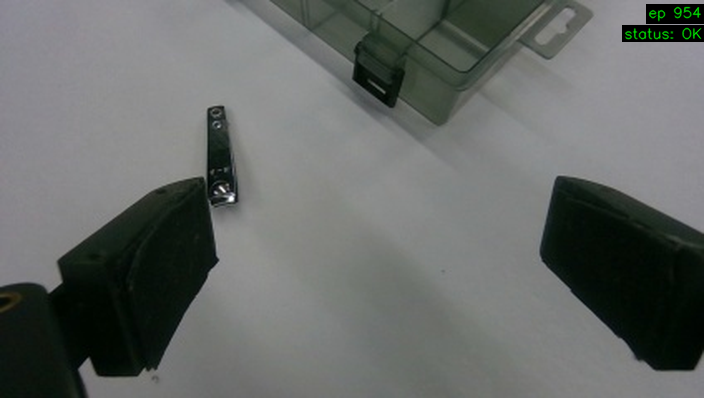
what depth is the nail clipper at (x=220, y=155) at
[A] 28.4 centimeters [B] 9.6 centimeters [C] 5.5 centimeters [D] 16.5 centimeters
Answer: D
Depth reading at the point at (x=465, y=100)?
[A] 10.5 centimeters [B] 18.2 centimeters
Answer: B
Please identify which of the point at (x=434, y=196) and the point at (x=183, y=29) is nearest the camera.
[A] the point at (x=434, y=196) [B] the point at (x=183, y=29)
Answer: A
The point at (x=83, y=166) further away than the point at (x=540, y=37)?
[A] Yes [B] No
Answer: B
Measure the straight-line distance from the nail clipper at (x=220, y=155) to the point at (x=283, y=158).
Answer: 2.9 centimeters
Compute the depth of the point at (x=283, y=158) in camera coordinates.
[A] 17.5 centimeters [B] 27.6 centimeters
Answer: A
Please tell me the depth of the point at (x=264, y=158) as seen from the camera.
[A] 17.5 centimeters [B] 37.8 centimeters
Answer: A
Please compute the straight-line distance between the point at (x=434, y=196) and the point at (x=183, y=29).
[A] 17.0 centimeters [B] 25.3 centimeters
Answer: A
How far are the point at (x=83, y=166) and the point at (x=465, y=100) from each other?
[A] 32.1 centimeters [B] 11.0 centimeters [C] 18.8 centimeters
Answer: C
